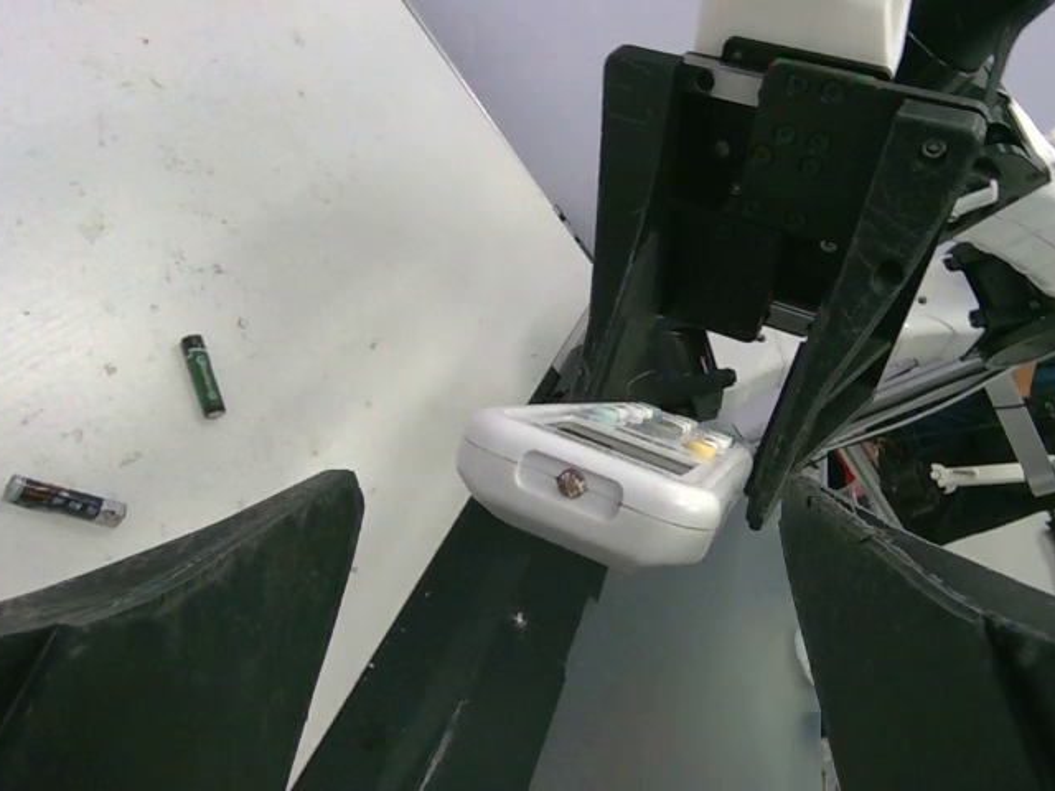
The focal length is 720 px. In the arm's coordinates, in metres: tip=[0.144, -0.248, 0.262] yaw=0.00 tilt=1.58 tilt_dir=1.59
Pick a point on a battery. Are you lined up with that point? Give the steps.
Battery: at (30, 493)
Going straight down, the gripper lands at: (568, 485)
Error right in the picture ≈ -0.051 m
Error up in the picture ≈ 0.068 m
Picture right, in the arm's axes = (cos(yaw), sin(yaw)) = (cos(0.00), sin(0.00)) = (1.000, 0.000)
Picture up, in the arm's axes = (-sin(yaw), cos(yaw)) = (0.000, 1.000)
Move = error right × picture right + error up × picture up = -0.051 × (1.000, 0.000) + 0.068 × (0.000, 1.000) = (-0.051, 0.068) m
New position = tip + move = (0.144, -0.248) + (-0.051, 0.068) = (0.093, -0.180) m
Length of the move = √((-0.051)² + 0.068²) = 0.085 m
Lined up (within 0.02 m)? 0.085 ≥ 0.02, so no
